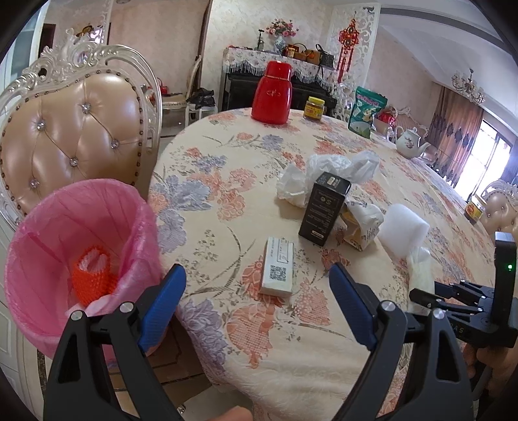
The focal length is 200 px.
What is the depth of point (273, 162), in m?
0.421
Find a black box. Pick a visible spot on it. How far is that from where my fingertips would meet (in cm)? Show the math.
Where the fingertips would meet: at (257, 265), depth ≈ 13.1 cm
Black box: at (330, 190), depth ≈ 20.5 cm
Ahead = object depth - fingertip depth = 20.5 - 13.1 = 7.4 cm
Right of the fingertips ≈ 7.8 cm
Down from the fingertips ≈ -5.9 cm
Straight-line distance = √(ahead² + right² + down²) = √(7.4² + 7.8² + (-5.9)²) = 12.3 cm
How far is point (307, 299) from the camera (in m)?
0.194
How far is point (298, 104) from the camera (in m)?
2.309
